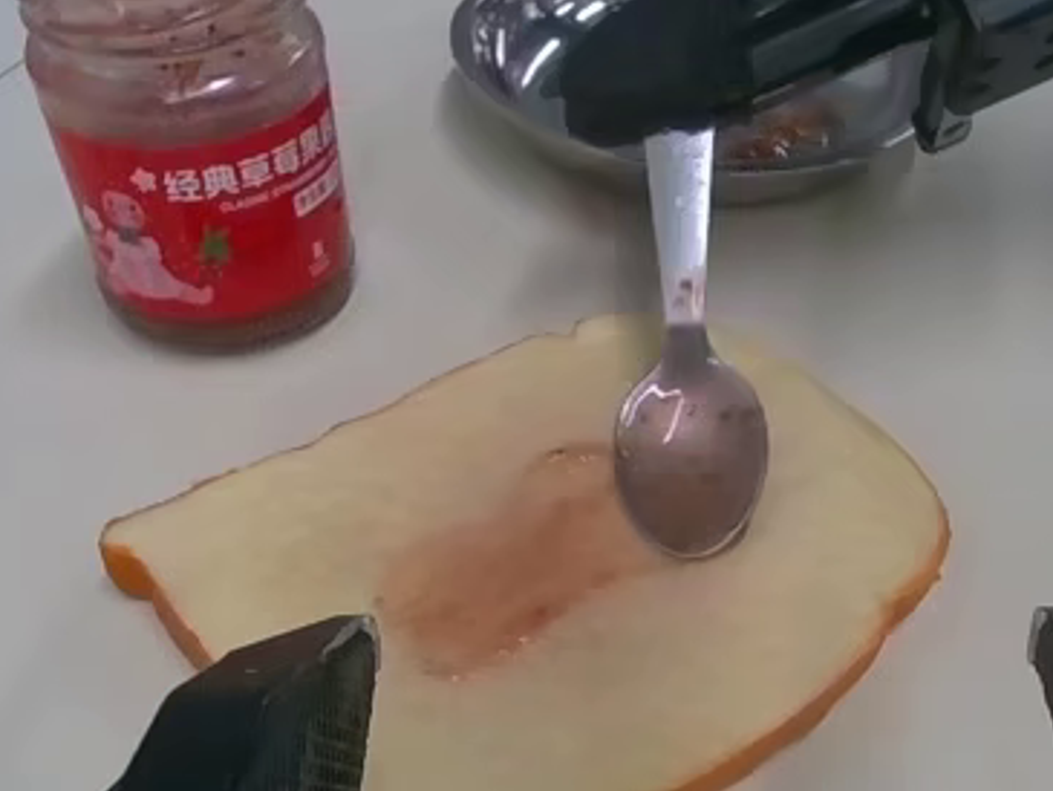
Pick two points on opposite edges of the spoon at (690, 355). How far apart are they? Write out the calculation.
Physical span ≈ 8.3 cm
Edge pixels: (690, 131), (690, 558)
Span in the image = 558 - 131 = 427 px
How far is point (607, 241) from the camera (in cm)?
29.1
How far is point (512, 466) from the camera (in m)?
0.22
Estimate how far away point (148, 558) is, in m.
0.20
